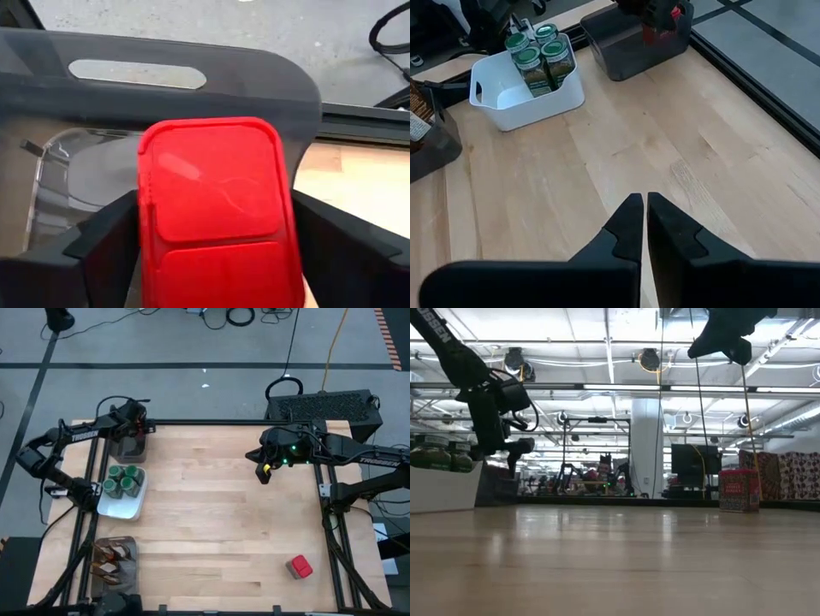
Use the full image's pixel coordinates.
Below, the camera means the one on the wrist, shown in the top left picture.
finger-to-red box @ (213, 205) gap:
1.1 inches
